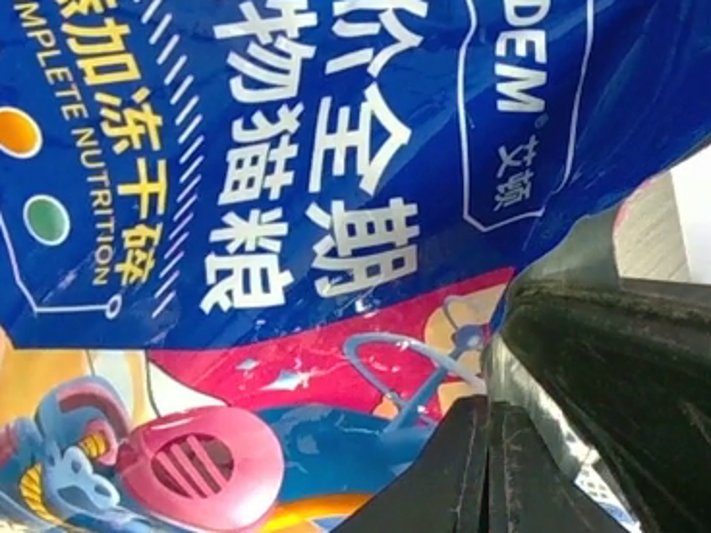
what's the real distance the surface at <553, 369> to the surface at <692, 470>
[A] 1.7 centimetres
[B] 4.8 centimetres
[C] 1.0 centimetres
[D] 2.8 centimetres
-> [D] 2.8 centimetres
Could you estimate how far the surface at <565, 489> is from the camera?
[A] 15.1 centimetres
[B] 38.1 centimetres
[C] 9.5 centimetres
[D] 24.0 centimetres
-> [C] 9.5 centimetres
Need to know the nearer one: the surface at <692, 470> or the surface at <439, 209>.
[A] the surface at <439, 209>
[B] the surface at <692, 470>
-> [B] the surface at <692, 470>
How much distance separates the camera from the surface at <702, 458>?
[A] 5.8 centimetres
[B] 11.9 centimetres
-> [B] 11.9 centimetres
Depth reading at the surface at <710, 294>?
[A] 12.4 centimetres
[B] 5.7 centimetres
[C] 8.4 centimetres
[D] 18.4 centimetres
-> [A] 12.4 centimetres
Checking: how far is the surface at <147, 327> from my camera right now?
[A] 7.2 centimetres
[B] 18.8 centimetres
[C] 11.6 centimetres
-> [B] 18.8 centimetres
